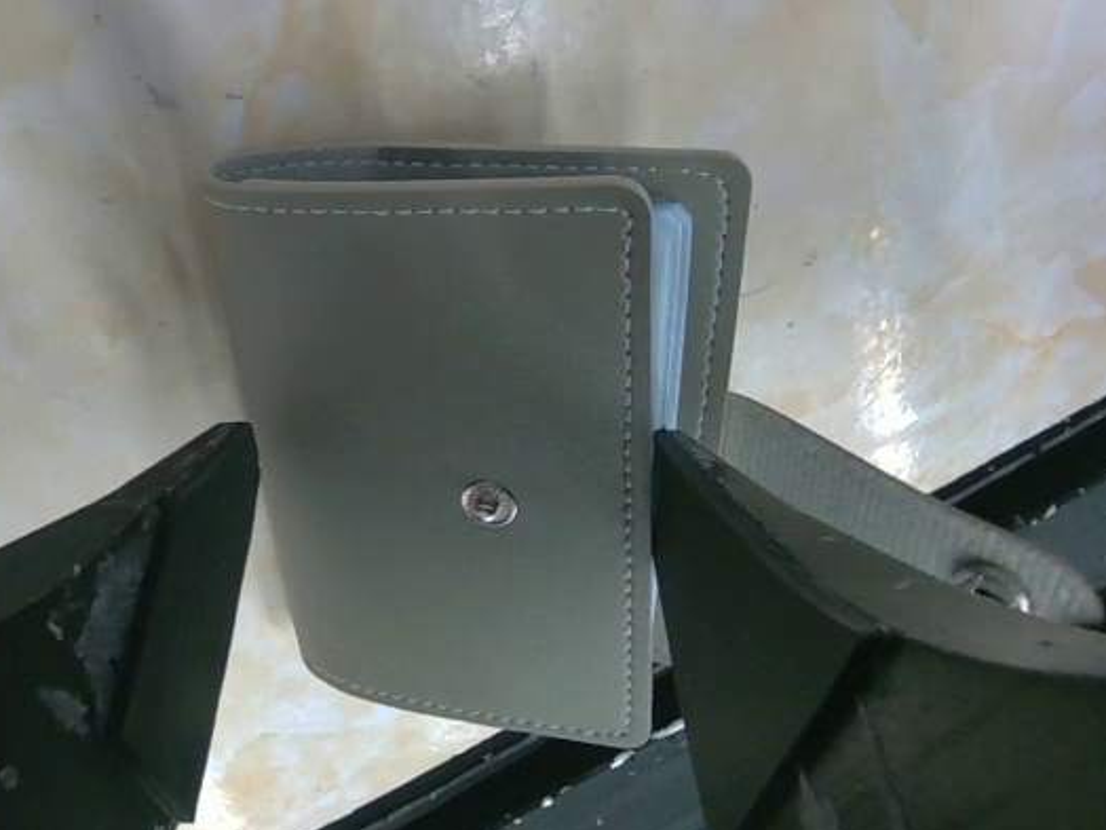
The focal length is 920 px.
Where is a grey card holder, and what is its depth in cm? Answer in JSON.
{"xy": [437, 273], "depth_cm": 12.4}
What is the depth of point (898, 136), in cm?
19.2
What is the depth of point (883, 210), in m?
0.20
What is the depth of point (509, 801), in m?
0.25
